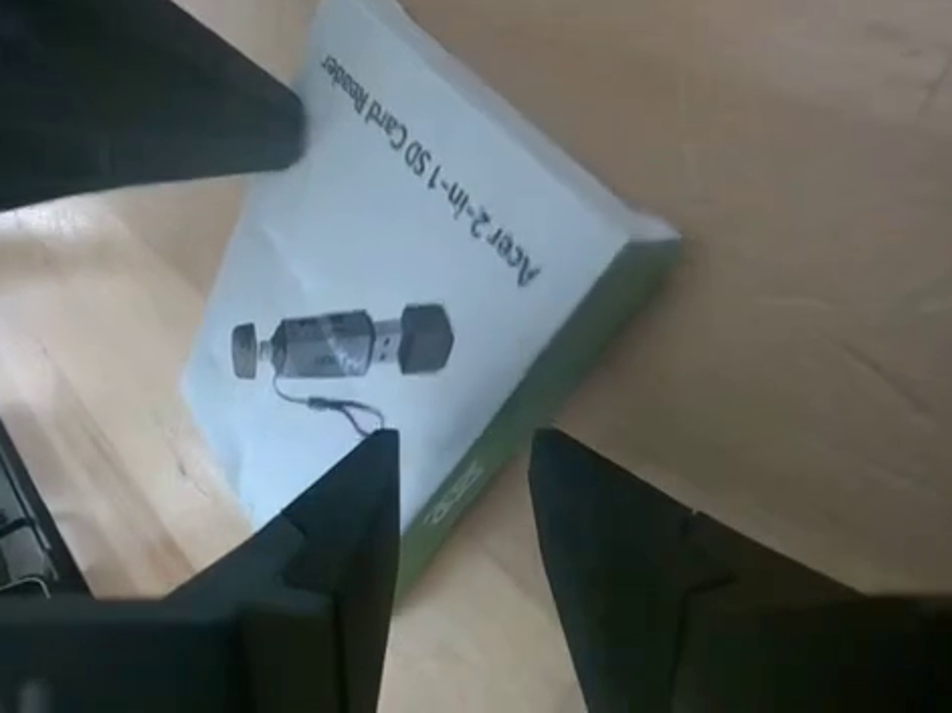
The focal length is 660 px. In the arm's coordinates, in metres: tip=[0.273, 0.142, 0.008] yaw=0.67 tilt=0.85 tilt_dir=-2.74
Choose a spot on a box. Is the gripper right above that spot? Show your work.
Box: pixel (443, 267)
Going straight down, the gripper lands at: (493, 454)
Offset right in the picture ≈ -0.012 m
Offset up in the picture ≈ 0.031 m
Picture right, in the arm's axes = (cos(yaw), sin(yaw)) = (cos(0.67), sin(0.67)) = (0.784, 0.621)
Picture up, in the arm's axes = (-sin(yaw), cos(yaw)) = (-0.621, 0.784)
Move = offset right × picture right + offset up × picture up = -0.012 × (0.784, 0.621) + 0.031 × (-0.621, 0.784) = (-0.029, 0.017) m
Target = tip + move = (0.273, 0.142) + (-0.029, 0.017) = (0.244, 0.159) m
Distance to move = √((-0.029)² + 0.017²) = 0.034 m
Lined up (within 0.02 m)? 0.034 ≥ 0.02, so no
